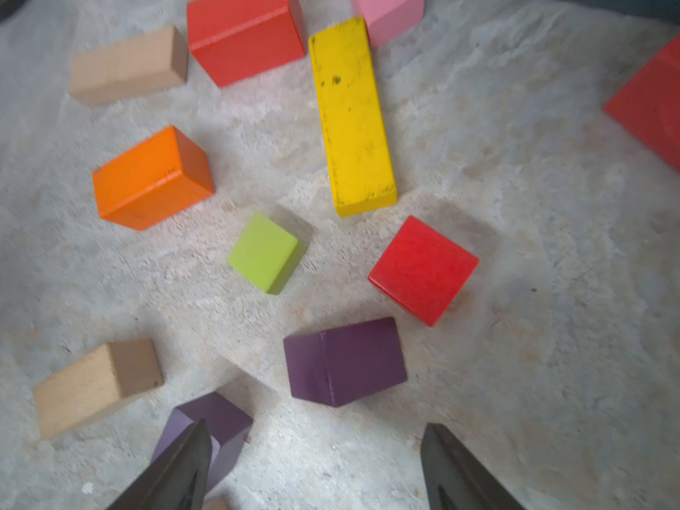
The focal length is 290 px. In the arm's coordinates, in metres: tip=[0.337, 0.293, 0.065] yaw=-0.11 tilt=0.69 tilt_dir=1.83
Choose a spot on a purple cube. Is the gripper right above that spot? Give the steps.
Purple cube: pixel (345, 362)
Going straight down, the gripper lands at: (334, 411)
Gap right in the image ≈ 0.004 m
Gap up in the image ≈ 0.018 m
Image right, in the arm's axes = (cos(yaw), sin(yaw)) = (cos(-0.11), sin(-0.11)) = (0.994, -0.110)
Image up, in the arm's axes = (-sin(yaw), cos(yaw)) = (0.110, 0.994)
Move = gap right × image right + gap up × image up = 0.004 × (0.994, -0.110) + 0.018 × (0.110, 0.994) = (0.006, 0.017) m
Target = tip + move = (0.337, 0.293) + (0.006, 0.017) = (0.343, 0.310) m
Length of the move = √(0.006² + 0.017²) = 0.018 m
Lined up (within 0.02 m)? 0.018 < 0.02, so yes
